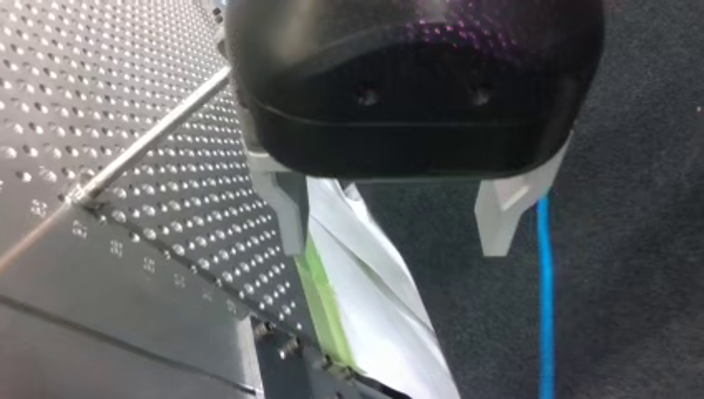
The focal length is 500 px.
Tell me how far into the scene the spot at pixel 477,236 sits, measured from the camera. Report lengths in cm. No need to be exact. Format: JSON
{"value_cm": 84}
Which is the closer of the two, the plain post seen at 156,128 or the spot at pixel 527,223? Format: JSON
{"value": "plain post seen at 156,128"}
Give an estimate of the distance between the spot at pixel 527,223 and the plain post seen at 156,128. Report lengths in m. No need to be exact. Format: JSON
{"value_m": 0.67}
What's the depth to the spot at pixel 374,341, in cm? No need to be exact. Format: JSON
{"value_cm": 49}
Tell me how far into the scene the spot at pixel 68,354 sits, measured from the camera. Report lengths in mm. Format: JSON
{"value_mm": 189}
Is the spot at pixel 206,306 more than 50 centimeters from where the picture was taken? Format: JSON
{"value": false}
